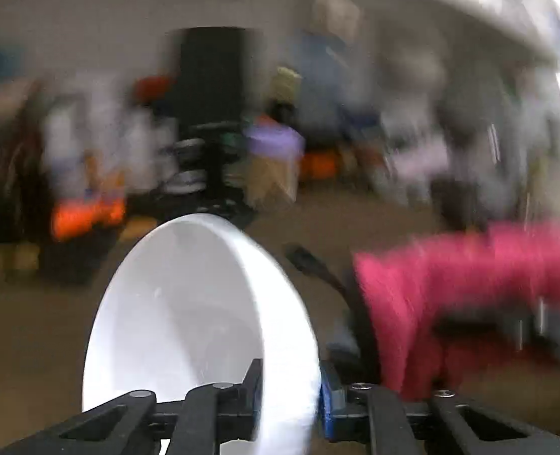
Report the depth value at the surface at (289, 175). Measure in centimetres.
33.4 cm.
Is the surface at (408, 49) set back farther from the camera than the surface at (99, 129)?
Yes.
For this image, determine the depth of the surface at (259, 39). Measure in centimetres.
39.7 cm.
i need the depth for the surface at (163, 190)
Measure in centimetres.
35.5 cm.
